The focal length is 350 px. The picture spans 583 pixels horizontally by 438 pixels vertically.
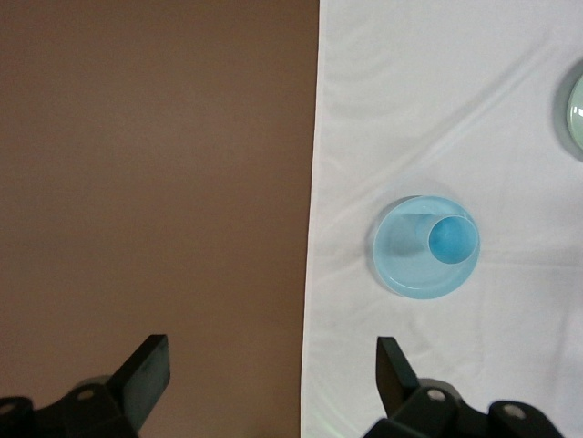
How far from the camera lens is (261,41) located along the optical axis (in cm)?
56.6

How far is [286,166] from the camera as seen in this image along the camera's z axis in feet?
1.971

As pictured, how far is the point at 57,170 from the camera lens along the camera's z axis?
0.603 metres

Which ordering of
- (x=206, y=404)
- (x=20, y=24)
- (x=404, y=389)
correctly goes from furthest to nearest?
(x=206, y=404) → (x=20, y=24) → (x=404, y=389)

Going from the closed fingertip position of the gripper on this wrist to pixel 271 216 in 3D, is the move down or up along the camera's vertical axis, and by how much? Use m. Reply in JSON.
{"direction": "up", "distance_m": 0.073}

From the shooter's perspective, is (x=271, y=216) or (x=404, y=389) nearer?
(x=404, y=389)

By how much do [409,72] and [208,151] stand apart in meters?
0.357

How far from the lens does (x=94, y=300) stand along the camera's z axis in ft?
2.111

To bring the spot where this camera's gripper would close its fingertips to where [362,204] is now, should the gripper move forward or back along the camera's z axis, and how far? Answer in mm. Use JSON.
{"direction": "forward", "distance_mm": 447}

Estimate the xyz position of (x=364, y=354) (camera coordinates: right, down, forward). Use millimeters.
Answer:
(132, 247, 661)

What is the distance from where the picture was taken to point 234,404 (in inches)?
26.79

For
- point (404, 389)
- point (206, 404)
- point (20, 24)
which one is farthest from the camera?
point (206, 404)

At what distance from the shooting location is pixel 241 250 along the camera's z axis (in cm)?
62.7

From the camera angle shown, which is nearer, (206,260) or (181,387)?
(206,260)

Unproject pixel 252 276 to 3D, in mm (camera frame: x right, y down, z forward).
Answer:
(-75, 95, 635)

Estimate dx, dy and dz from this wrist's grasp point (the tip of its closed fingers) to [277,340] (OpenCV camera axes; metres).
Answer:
(-0.021, 0.157, 0.493)

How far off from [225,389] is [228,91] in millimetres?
543

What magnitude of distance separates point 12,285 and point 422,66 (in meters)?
0.812

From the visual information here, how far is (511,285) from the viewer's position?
636mm

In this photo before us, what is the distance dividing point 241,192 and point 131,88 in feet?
0.815

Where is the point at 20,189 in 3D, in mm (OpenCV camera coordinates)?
(-476, -58, 608)

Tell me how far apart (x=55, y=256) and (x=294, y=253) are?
0.431 metres

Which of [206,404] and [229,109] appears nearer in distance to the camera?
[229,109]

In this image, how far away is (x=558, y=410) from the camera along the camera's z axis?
0.678 metres

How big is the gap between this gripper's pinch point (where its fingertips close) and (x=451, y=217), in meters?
0.476

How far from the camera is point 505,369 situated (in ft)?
2.180

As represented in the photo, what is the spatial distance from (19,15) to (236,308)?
0.596 m
